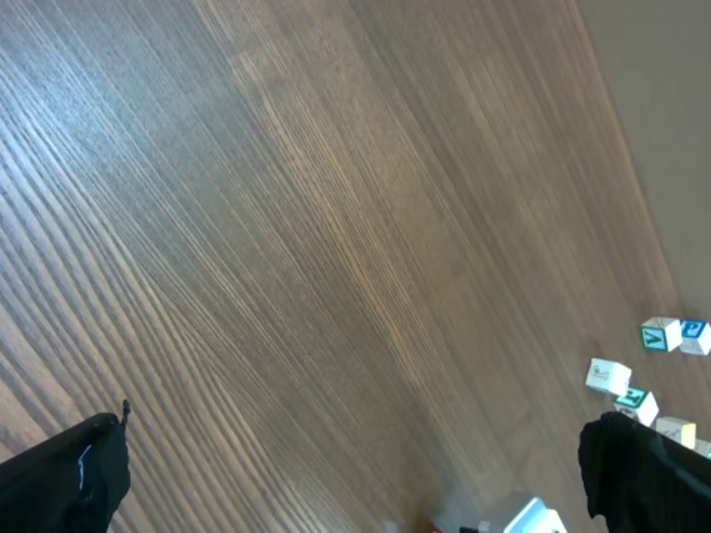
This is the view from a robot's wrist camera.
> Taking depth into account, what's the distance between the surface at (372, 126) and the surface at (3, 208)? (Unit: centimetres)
Roughly 25 centimetres
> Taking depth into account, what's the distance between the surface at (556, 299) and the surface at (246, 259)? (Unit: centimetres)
Roughly 32 centimetres
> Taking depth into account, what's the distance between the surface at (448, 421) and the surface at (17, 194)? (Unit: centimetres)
Roughly 35 centimetres
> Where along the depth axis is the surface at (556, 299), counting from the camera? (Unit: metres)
Roughly 0.48 metres
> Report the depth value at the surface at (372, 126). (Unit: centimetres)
Roughly 37 centimetres
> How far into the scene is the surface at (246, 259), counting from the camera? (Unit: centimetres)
Roughly 33 centimetres
